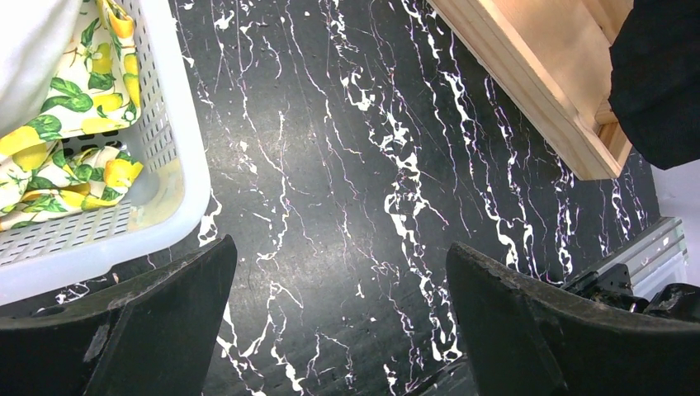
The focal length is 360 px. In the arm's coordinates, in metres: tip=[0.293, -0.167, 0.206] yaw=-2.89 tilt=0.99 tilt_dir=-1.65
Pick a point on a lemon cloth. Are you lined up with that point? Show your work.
Lemon cloth: pixel (54, 186)
Where the gripper would land if it went straight down: (245, 227)
Error right in the image ≈ -0.130 m
Error up in the image ≈ 0.028 m
Image right, in the arm's axes = (cos(yaw), sin(yaw)) = (cos(-2.89), sin(-2.89)) = (-0.969, -0.249)
Image up, in the arm's axes = (-sin(yaw), cos(yaw)) = (0.249, -0.969)
Move = error right × image right + error up × image up = -0.130 × (-0.969, -0.249) + 0.028 × (0.249, -0.969) = (0.133, 0.005) m
Target = tip + move = (0.293, -0.167) + (0.133, 0.005) = (0.426, -0.162) m
Distance to move = √(0.133² + 0.005²) = 0.133 m
Lined up (within 0.02 m)? 0.133 ≥ 0.02, so no
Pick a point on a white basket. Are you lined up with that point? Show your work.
White basket: pixel (62, 252)
Where the gripper would land if it went straight down: (245, 227)
Error right in the image ≈ -0.113 m
Error up in the image ≈ -0.008 m
Image right, in the arm's axes = (cos(yaw), sin(yaw)) = (cos(-2.89), sin(-2.89)) = (-0.969, -0.249)
Image up, in the arm's axes = (-sin(yaw), cos(yaw)) = (0.249, -0.969)
Move = error right × image right + error up × image up = -0.113 × (-0.969, -0.249) + (-0.008) × (0.249, -0.969) = (0.108, 0.036) m
Target = tip + move = (0.293, -0.167) + (0.108, 0.036) = (0.401, -0.131) m
Distance to move = √(0.108² + 0.036²) = 0.114 m
Lined up (within 0.02 m)? 0.114 ≥ 0.02, so no
